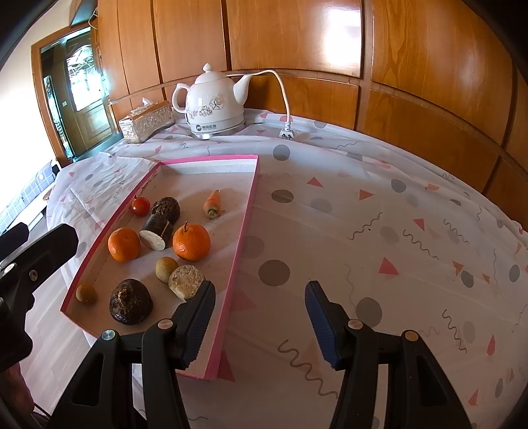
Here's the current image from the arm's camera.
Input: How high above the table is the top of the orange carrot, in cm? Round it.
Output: approximately 2 cm
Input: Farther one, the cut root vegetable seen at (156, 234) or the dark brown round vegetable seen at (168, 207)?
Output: the dark brown round vegetable
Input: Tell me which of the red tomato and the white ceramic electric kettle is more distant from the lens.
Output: the white ceramic electric kettle
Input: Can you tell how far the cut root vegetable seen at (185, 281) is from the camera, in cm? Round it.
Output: approximately 17 cm
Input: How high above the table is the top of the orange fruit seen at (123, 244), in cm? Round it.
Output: approximately 3 cm
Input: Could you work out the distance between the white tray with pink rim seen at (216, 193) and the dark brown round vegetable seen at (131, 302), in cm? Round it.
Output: approximately 18 cm
